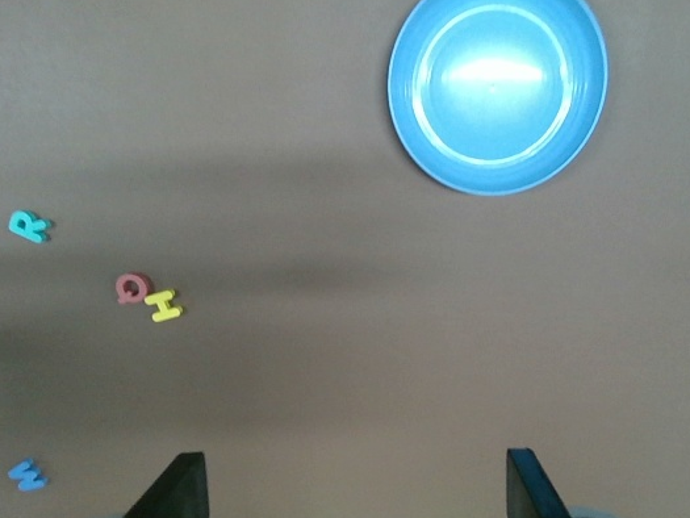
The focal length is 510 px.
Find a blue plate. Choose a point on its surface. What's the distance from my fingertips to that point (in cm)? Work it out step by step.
Where the fingertips would meet: at (358, 456), depth ~ 16.4 cm
Blue plate: at (498, 66), depth ~ 46.8 cm
Ahead = object depth - fingertip depth = 46.8 - 16.4 = 30.4 cm
Right of the fingertips ~ 11.0 cm
Down from the fingertips ~ -24.9 cm
Distance = sqrt(ahead**2 + right**2 + down**2) = sqrt(30.4**2 + 11.0**2 + (-24.9)**2) = 40.8 cm
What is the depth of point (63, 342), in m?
0.564
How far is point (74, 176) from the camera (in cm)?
50.7
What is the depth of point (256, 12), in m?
0.460
